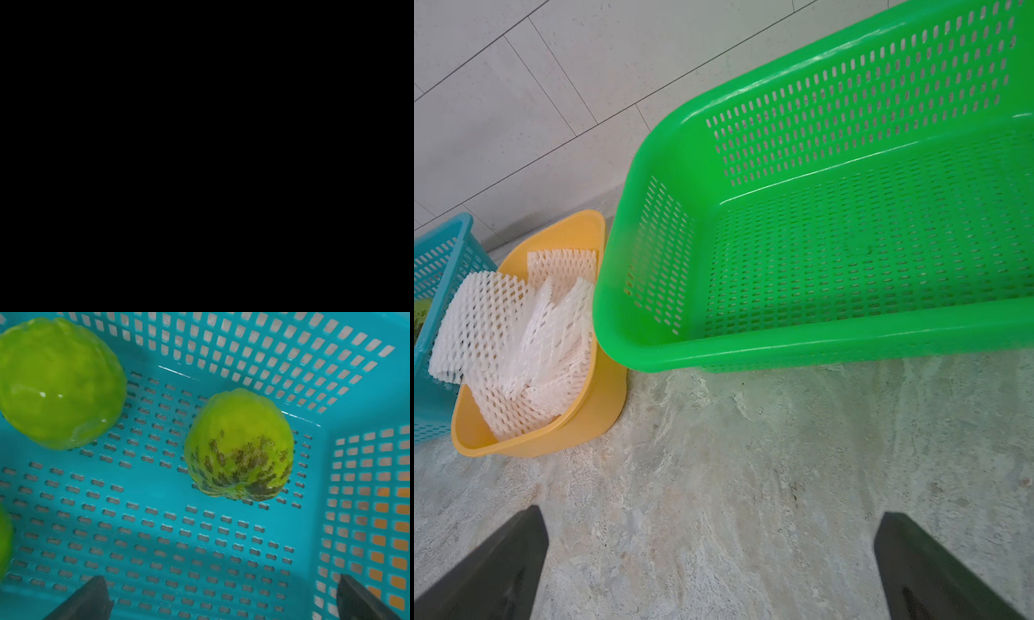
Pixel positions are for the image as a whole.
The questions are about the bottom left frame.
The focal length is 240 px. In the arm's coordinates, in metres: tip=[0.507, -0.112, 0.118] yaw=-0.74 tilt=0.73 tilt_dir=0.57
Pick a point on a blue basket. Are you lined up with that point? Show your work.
Blue basket: pixel (409, 364)
Going straight down, the gripper lands at: (196, 546)
Error right in the picture ≈ 0.132 m
Error up in the picture ≈ 0.115 m
Picture right, in the arm's axes = (cos(yaw), sin(yaw)) = (cos(-0.74), sin(-0.74)) = (0.738, -0.674)
Picture up, in the arm's axes = (-sin(yaw), cos(yaw)) = (0.674, 0.738)
Move = error right * picture right + error up * picture up = 0.132 * (0.738, -0.674) + 0.115 * (0.674, 0.738) = (0.175, -0.004) m
New position = tip + move = (0.507, -0.112) + (0.175, -0.004) = (0.682, -0.116) m
Distance to move = sqrt(0.175^2 + (-0.004)^2) = 0.175 m
Lined up (within 0.02 m)? 0.175 >= 0.02, so no
